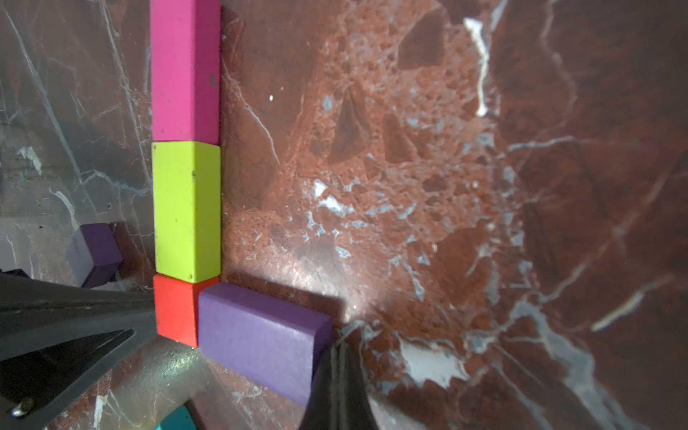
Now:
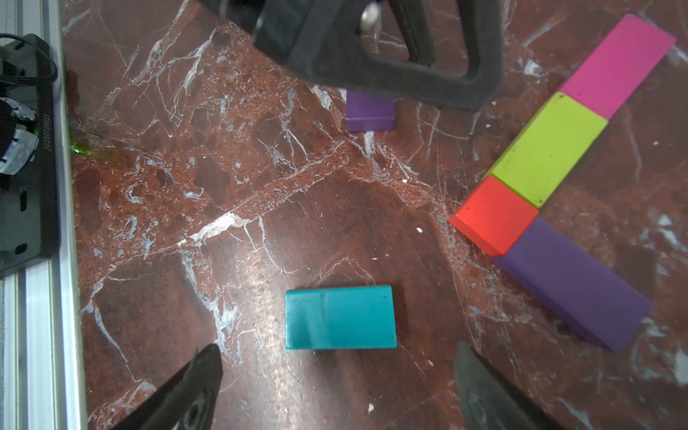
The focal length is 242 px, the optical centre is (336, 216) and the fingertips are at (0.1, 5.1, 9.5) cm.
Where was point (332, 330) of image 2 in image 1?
out of view
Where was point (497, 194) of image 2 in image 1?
[167, 291]
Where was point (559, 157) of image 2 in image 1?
[181, 217]
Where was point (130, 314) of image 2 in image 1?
out of view
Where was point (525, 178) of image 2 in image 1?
[173, 259]
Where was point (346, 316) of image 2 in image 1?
out of view
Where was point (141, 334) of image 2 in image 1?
out of view
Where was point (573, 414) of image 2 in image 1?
out of view
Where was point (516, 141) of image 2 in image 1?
[154, 224]
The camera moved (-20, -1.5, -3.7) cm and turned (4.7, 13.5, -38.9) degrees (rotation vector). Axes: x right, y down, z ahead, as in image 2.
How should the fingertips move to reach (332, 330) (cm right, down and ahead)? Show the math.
Match in image 1: out of view, so can't triangulate
Depth by eye ≈ 13.1 cm
Right of the camera ≈ -0.2 cm
Down from the camera ≈ 5.8 cm
Offset = (right, down, depth) - fingertips = (-0.2, 5.8, 13.1) - (0.1, 5.1, 9.5) = (-0.3, 0.7, 3.6) cm
Between the fingers? no
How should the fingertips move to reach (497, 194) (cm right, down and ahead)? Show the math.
Match in image 1: (167, 291)
Lens distortion: small
Without the rotation = (167, 291) rotated by (-4.7, -13.5, 38.9) degrees = (43, 154)
Parallax in x = 43 - 497 = -454 px
Pixels from centre = 43 - 336 = -293 px
Depth = (focal length * move right - pixels from centre * move ahead) / parallax = (242 * (-20) - (-293) * (-3.7)) / (-454) = (-4840 - 1084.1) / (-454) = -5924.1 / (-454) = 13.0 cm
Right of the camera = (x - centre x) * depth / focal length = (497 - 336) * 13.0 / 242 = 8.6 cm
Down from the camera = (y - centre y) * depth / focal length = (194 - 216) * 13.0 / 242 = -1.2 cm
Offset = (right, down, depth) - fingertips = (8.6, -1.2, 13.0) - (0.1, 5.1, 9.5) = (8.5, -6.3, 3.5) cm
Between the fingers? no
